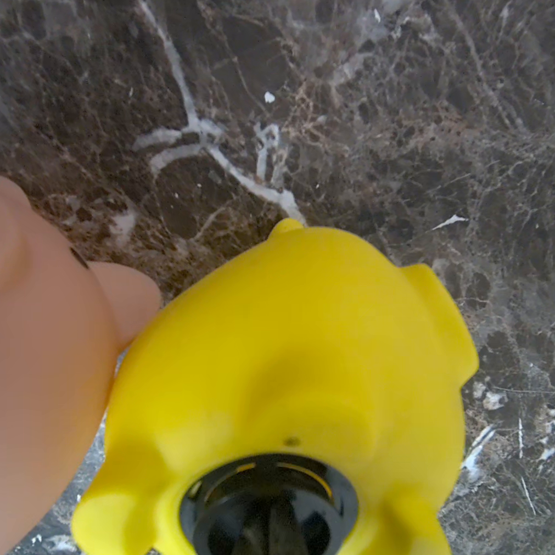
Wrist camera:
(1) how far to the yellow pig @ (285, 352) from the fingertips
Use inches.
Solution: 1.8 inches
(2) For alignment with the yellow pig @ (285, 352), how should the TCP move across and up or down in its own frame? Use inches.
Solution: right: 0.1 inches and up: 1.7 inches
